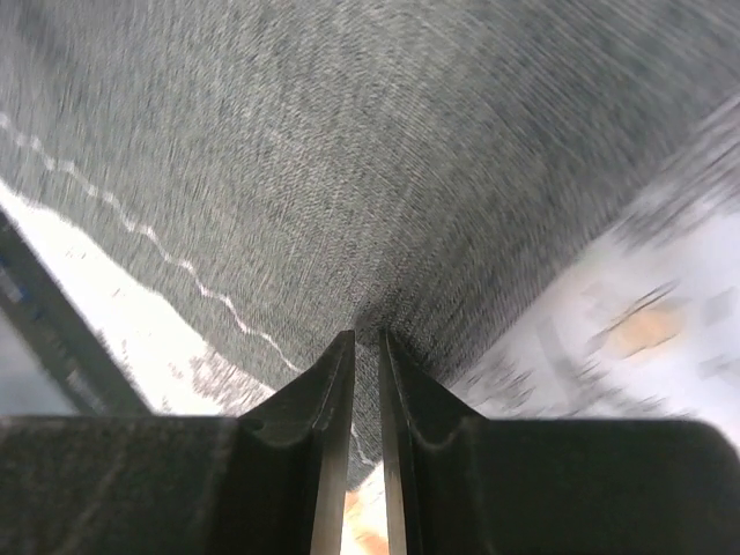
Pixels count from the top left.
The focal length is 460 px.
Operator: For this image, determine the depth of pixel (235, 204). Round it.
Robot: The camera is 16 cm from pixel (235, 204).
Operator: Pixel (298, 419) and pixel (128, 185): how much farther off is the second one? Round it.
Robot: Around 11 cm, I think.
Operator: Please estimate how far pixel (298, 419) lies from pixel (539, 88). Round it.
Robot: Somewhere around 9 cm.
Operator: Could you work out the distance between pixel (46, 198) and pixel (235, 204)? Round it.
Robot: ~12 cm
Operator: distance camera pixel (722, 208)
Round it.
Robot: I'd estimate 9 cm.
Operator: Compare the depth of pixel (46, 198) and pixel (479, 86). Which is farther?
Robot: It would be pixel (46, 198).
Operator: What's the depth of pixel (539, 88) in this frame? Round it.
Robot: About 10 cm.
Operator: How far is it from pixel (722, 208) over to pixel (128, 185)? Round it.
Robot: About 20 cm.
